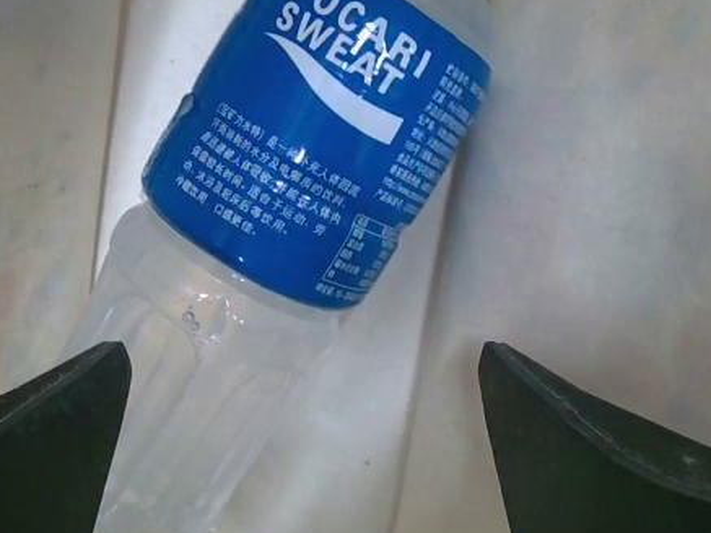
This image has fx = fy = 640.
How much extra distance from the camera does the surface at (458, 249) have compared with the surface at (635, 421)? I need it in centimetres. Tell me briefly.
Looks like 9.4 cm.
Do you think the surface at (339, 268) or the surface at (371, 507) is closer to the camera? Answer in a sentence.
The nearer one is the surface at (339, 268).
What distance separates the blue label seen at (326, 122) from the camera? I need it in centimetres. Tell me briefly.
Approximately 12.8 cm.
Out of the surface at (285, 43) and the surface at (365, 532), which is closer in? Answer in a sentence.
It looks like the surface at (285, 43) is nearer.
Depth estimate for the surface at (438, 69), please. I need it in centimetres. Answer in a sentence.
That's 13.0 cm.
